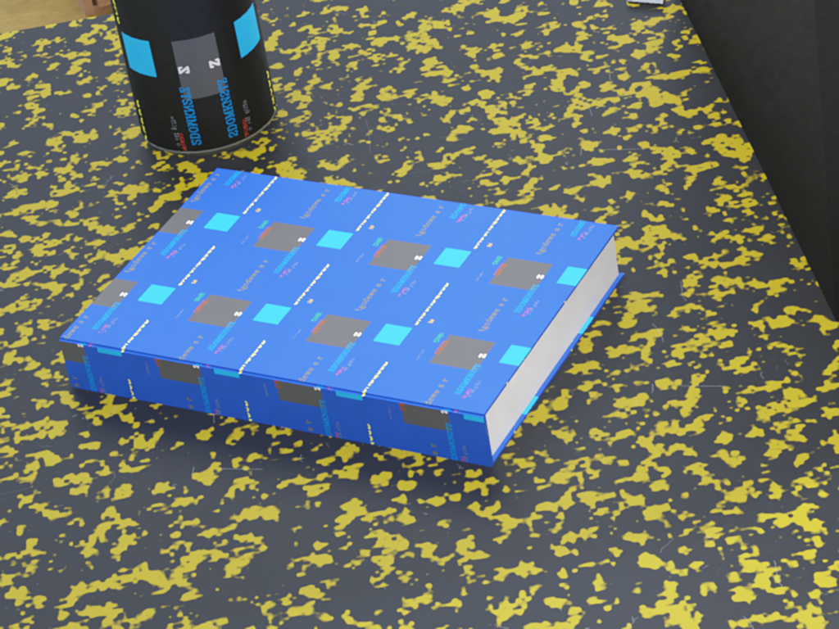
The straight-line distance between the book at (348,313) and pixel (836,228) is 0.20 m.
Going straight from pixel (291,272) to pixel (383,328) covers 0.06 m.
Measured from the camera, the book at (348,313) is 1.10 m away.
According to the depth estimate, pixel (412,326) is 1.09 m from the camera.
